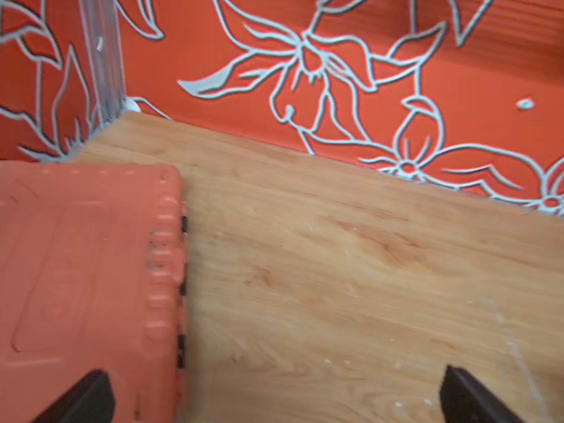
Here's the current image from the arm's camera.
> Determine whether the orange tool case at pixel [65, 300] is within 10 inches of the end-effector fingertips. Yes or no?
yes
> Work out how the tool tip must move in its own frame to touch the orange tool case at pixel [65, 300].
left by 5.8 inches, down by 3.4 inches, forward by 4.9 inches
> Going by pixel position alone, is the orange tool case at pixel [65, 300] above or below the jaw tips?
above
